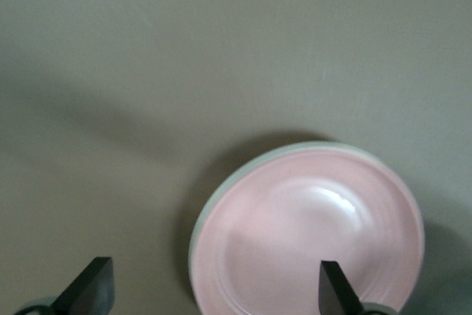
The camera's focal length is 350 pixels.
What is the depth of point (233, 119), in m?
0.282
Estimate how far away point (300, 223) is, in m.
0.300
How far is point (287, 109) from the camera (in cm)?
28.8
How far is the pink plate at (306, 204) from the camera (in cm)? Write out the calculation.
Real size ≈ 20.0 cm
Opposite edges: (197, 302), (409, 191)
Apparent size = √((409 − 197)² + (302 − 191)²) = 239 px
Depth = focal length × real size / apparent size = 350 × 20.0 / 239 = 29.3 cm
